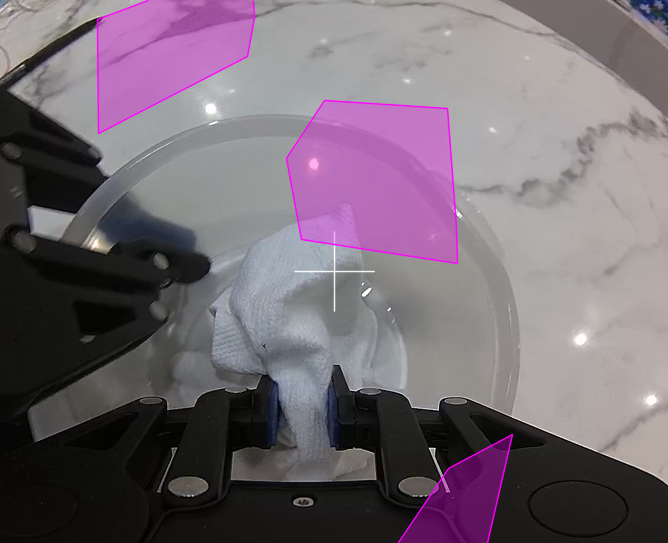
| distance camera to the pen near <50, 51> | 25.3 centimeters |
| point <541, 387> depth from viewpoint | 18.7 centimeters |
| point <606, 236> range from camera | 23.4 centimeters |
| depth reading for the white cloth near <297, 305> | 11.6 centimeters |
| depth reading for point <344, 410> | 10.1 centimeters |
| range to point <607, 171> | 26.3 centimeters |
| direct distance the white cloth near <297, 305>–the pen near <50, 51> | 36.2 centimeters |
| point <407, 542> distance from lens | 4.4 centimeters |
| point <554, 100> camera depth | 28.8 centimeters |
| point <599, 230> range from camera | 23.5 centimeters |
